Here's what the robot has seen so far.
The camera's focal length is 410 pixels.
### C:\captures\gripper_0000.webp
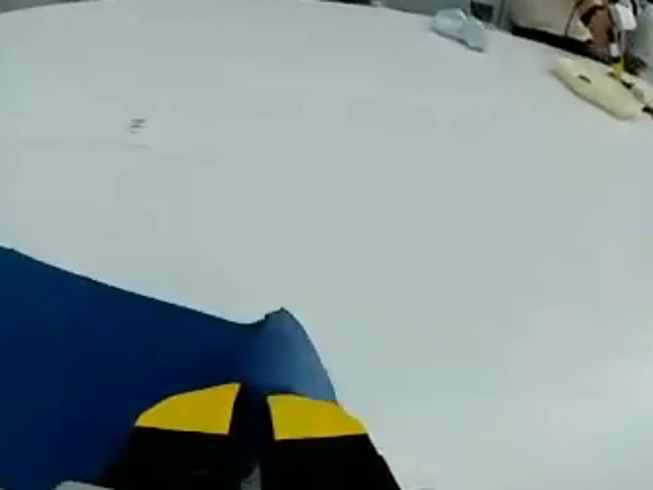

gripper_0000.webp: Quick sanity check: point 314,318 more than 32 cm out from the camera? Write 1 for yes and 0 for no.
0
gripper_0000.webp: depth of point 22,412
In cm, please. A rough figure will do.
about 15 cm
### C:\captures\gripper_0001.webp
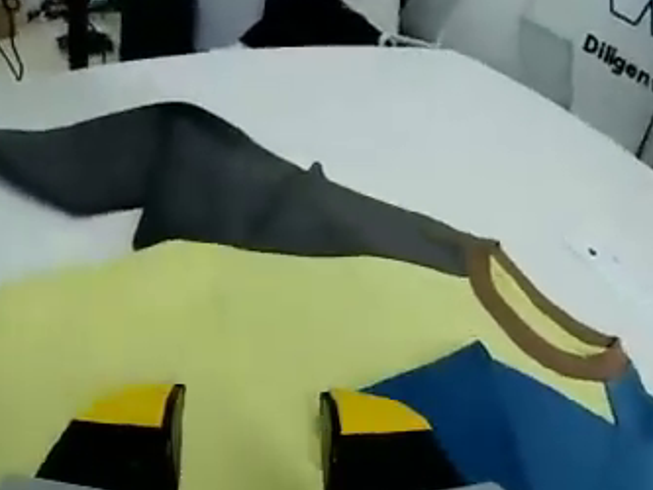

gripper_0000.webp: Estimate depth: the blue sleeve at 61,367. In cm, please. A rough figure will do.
about 17 cm
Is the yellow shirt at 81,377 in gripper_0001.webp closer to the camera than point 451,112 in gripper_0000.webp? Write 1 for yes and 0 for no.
1
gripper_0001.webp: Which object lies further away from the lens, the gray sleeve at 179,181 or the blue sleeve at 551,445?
the gray sleeve
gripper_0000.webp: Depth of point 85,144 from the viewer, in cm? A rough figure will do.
about 31 cm
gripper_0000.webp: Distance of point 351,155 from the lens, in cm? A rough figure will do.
about 36 cm
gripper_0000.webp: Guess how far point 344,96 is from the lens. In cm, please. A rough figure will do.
about 44 cm
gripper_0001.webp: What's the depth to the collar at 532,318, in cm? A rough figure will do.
about 23 cm
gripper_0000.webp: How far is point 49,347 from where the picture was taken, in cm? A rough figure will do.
about 18 cm
